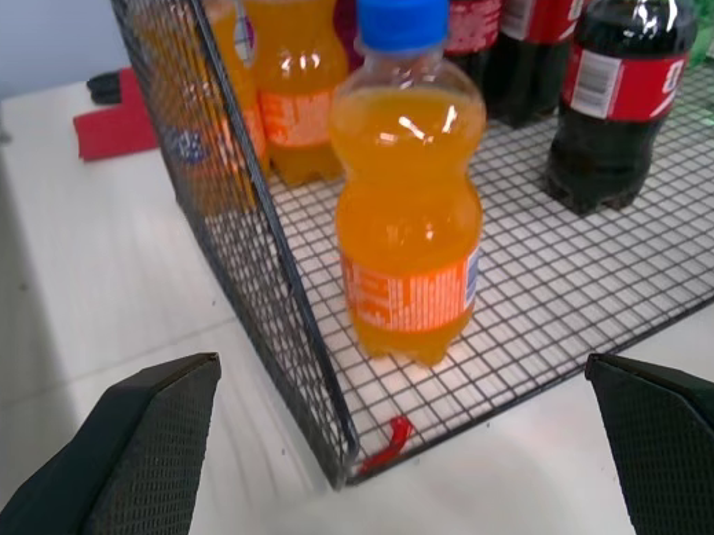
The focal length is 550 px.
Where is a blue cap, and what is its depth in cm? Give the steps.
Pixel: (398, 21)
Edges: (359, 22), (447, 22)
Size in pixels = 447 - 359 = 88 px
Real size ≈ 2.8 cm
Depth = focal length × real size / size in pixels = 550 × 2.8 / 88 = 17.5 cm
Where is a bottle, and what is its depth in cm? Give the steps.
Pixel: (633, 40)
Edges: (566, 80), (666, 114)
Size in pixels = √((666 - 566)² + (114 - 80)²) = 106 px
Real size ≈ 5.7 cm
Depth = focal length × real size / size in pixels = 550 × 5.7 / 106 = 29.6 cm
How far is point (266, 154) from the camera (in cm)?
35.8
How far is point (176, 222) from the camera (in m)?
0.36
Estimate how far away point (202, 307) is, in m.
0.31
